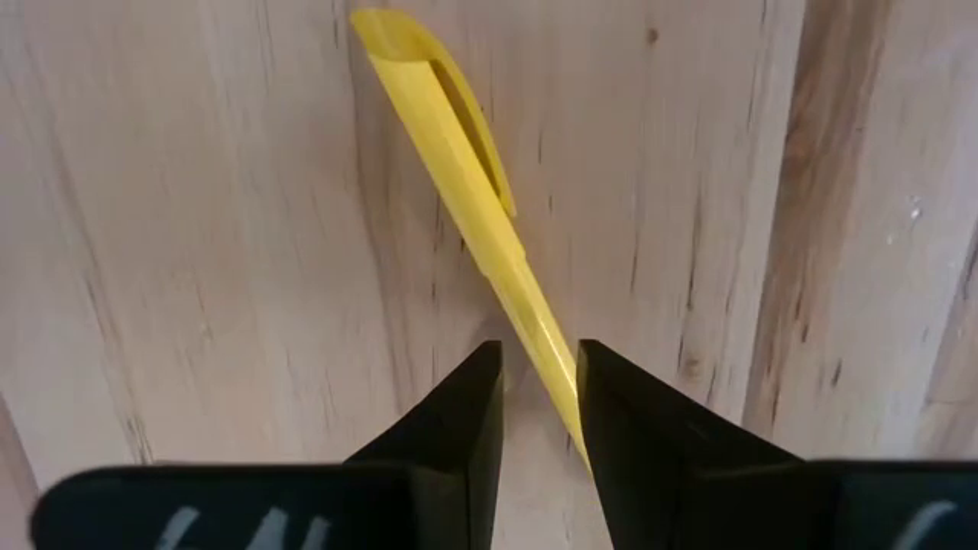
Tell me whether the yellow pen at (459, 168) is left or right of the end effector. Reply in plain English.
In the photo, the yellow pen at (459, 168) is found to the left of the gripper.
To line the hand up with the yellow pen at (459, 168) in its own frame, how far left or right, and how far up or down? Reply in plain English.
To line the gripper up with the yellow pen at (459, 168) in its own frame, it should move 1.9 centimeters to the left and 3.9 centimeters up.
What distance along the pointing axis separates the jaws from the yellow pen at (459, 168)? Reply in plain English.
Along the tool axis, the yellow pen at (459, 168) sits beyond the tool tip by 1.5 centimeters.
